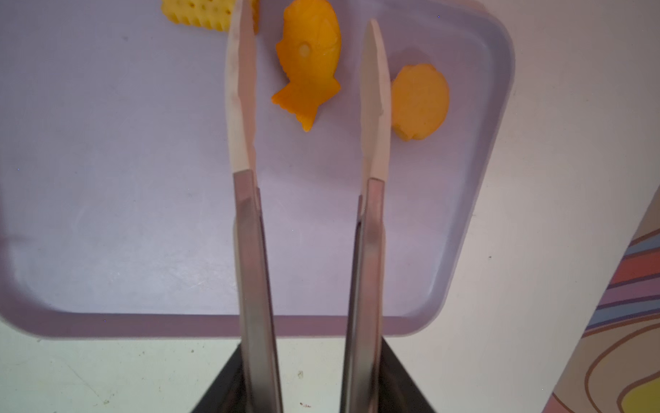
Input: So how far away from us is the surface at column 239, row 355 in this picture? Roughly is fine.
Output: Approximately 8 centimeters
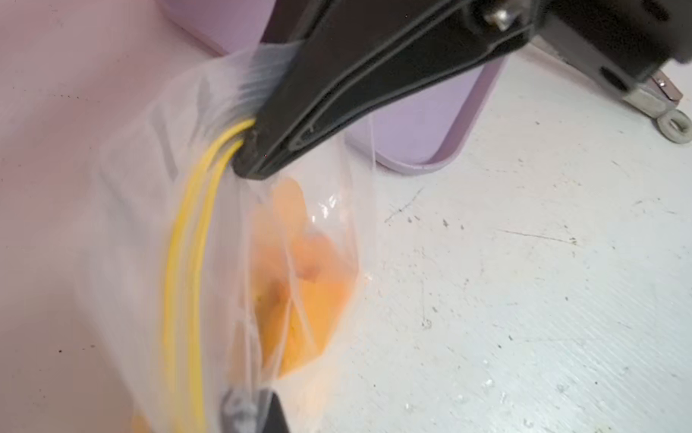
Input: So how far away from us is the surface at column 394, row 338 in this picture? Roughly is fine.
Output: Approximately 27 centimeters
